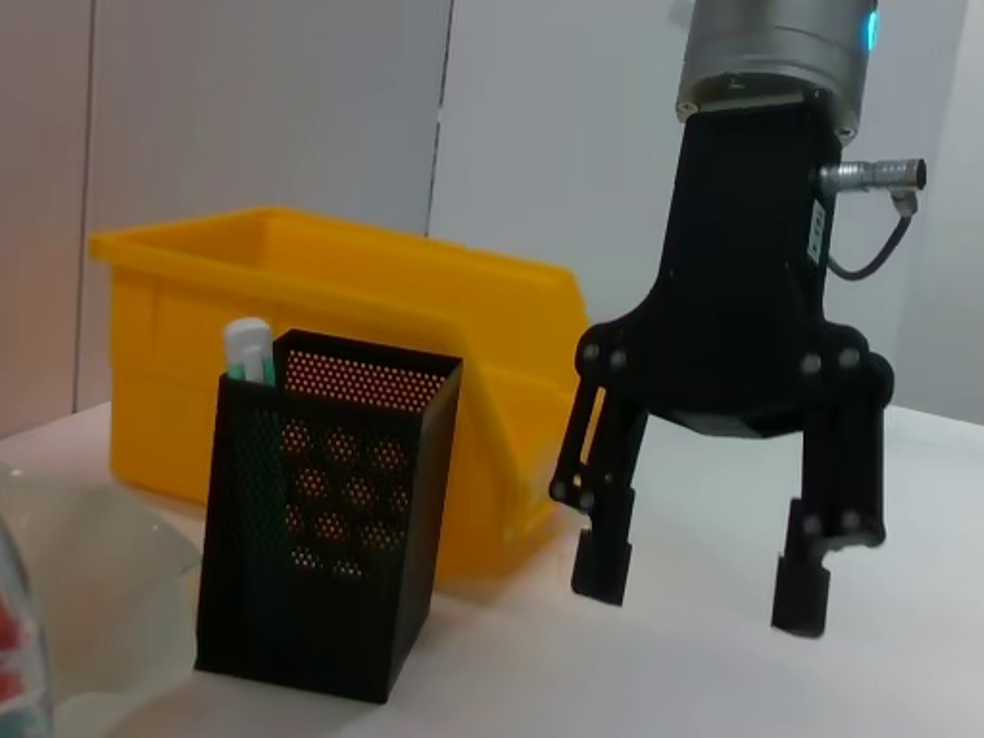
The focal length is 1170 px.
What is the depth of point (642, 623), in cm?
50.0
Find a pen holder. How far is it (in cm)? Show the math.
Pixel: (329, 529)
Opposite edges: (297, 689), (346, 339)
Size in the image = √((346 - 297)² + (689 - 339)²) = 353 px
True size ≈ 13.1 cm
Depth = focal length × true size / size in the image = 1170 × 13.1 / 353 = 43.4 cm
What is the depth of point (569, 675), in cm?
45.2
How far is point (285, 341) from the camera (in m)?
0.457
